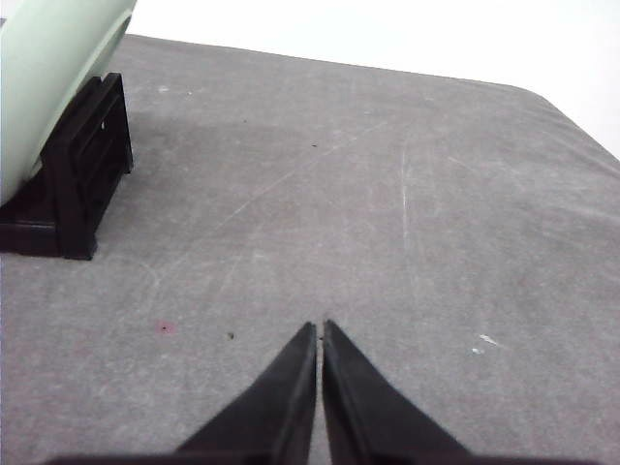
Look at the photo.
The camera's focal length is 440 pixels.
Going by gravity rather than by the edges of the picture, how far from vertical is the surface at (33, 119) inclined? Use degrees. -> 23
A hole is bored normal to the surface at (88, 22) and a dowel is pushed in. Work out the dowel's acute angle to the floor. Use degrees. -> 0
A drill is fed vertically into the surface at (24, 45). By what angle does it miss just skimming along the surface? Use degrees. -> 9
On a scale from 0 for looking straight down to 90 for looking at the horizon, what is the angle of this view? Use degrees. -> 53
